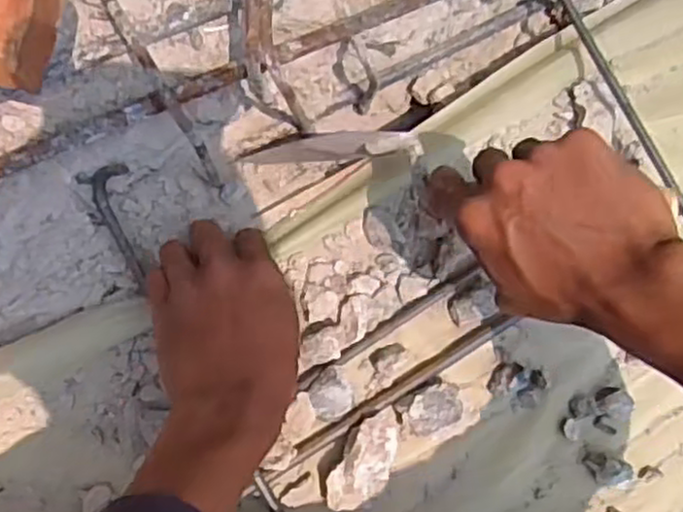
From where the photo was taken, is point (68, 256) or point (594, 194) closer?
point (594, 194)

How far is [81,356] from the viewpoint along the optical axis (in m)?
0.426

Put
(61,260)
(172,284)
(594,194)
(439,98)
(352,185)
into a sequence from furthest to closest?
(439,98)
(352,185)
(61,260)
(172,284)
(594,194)

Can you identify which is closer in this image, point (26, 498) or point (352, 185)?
point (26, 498)

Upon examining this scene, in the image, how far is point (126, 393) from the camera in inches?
16.81

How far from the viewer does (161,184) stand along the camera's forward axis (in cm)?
46.0

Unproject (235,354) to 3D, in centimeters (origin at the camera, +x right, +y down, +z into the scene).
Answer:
(-5.3, 4.9, 35.6)

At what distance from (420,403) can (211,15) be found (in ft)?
0.838

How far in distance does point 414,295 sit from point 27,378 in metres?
0.239

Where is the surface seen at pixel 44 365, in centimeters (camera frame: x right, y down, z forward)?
(-17.4, 6.4, 42.1)

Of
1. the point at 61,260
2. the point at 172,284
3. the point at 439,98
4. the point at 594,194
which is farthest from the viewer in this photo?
the point at 439,98

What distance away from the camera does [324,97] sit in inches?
19.38

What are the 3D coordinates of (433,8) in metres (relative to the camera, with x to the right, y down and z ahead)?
(0.060, -0.161, 0.479)

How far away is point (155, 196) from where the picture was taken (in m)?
0.459

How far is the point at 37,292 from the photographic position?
42.6cm

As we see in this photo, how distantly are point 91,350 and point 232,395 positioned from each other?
0.425ft

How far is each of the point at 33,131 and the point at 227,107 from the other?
0.355 ft

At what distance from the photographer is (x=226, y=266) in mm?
385

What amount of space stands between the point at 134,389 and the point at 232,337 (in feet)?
0.337

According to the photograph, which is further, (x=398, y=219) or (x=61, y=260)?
(x=398, y=219)

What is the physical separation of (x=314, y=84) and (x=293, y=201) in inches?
3.15

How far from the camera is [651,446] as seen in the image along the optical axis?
1.577 feet

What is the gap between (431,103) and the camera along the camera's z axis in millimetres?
526
